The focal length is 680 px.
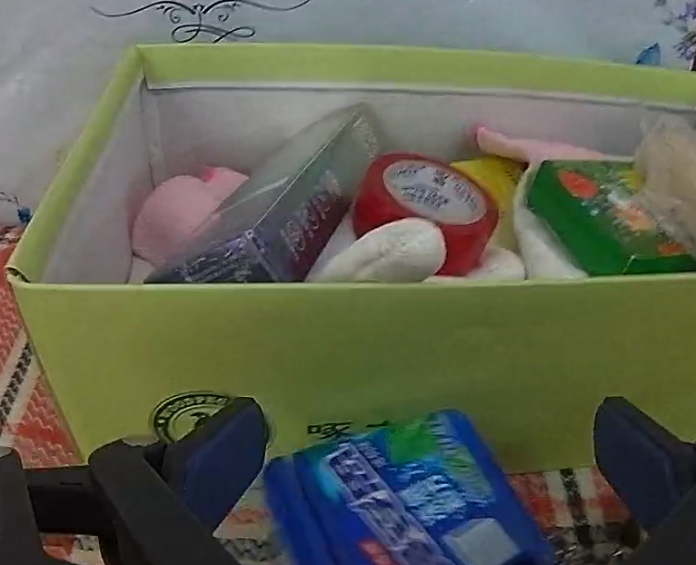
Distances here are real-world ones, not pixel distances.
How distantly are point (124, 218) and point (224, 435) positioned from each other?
15.8 cm

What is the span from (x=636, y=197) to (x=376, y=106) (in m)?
0.121

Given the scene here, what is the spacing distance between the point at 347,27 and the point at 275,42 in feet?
0.106

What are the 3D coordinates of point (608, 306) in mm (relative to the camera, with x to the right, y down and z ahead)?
(66, 7, 164)

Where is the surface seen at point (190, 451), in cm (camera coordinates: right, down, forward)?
(-2.6, 2.8, 10.7)

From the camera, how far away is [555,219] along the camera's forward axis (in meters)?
0.229

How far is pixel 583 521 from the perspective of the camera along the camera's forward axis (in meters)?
0.203

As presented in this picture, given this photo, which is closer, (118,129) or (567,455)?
(567,455)

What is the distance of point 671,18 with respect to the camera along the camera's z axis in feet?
0.916

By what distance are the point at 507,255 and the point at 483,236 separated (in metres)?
0.016

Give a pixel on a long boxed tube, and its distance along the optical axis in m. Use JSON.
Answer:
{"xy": [280, 210], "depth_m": 0.184}

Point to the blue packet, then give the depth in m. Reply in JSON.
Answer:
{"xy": [405, 505], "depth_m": 0.149}

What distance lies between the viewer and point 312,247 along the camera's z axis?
0.189 metres

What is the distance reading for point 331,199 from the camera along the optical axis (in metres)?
0.213

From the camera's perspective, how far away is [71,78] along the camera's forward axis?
0.287 meters

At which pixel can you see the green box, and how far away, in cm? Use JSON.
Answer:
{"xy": [457, 338], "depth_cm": 16.7}

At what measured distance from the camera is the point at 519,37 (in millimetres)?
285

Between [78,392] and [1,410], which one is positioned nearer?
[78,392]

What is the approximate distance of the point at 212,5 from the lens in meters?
0.272

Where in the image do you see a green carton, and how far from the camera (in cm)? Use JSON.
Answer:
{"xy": [607, 220], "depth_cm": 21.6}

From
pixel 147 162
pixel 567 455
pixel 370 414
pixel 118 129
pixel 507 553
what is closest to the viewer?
pixel 507 553
